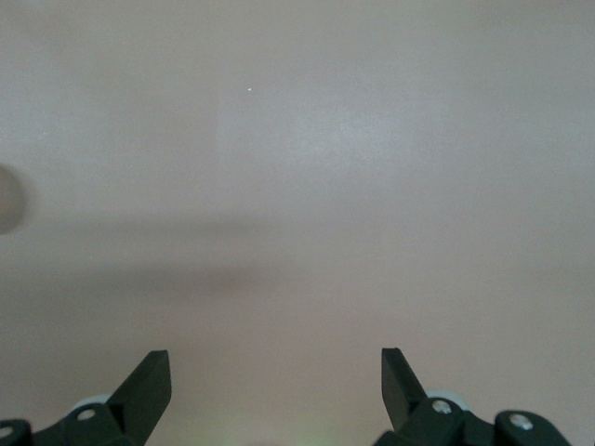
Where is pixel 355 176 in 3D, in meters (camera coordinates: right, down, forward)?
(0.095, -0.083, 0.615)

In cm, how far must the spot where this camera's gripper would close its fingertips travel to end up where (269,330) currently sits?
50.6

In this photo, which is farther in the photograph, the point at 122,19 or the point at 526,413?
the point at 122,19

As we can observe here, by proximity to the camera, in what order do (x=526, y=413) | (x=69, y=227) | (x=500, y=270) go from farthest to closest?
(x=500, y=270) > (x=69, y=227) > (x=526, y=413)

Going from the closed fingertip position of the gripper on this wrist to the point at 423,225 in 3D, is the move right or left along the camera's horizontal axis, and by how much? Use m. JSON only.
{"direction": "right", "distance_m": 0.229}

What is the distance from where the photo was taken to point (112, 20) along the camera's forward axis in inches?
22.07

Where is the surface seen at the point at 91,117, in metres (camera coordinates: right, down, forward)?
(-0.339, -0.174, 0.581)

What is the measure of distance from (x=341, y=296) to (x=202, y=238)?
0.27 metres

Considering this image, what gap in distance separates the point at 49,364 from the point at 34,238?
0.23m

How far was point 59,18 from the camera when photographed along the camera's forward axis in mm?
556

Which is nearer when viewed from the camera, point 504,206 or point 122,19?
point 122,19

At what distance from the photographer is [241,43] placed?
0.57 m

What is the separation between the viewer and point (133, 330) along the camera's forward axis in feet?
2.09

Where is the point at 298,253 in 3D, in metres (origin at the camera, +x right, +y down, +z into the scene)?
(-0.002, 0.050, 0.630)

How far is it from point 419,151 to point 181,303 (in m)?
0.49

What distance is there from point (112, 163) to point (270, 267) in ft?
1.03

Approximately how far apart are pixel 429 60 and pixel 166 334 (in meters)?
0.65

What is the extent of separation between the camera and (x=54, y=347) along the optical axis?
25.00 inches

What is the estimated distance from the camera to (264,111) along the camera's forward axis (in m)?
0.59

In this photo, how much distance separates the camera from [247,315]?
2.112 feet

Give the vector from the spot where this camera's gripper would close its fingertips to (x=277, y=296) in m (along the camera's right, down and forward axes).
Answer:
(-0.029, 0.069, 0.477)

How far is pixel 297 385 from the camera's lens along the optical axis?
66.9 cm

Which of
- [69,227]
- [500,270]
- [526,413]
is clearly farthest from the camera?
[500,270]

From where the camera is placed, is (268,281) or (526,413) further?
(268,281)

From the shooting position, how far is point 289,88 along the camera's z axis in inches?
23.17

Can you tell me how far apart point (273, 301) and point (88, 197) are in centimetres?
36.0

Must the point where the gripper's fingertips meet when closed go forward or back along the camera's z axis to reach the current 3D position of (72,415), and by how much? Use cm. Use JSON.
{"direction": "back", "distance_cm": 6.0}
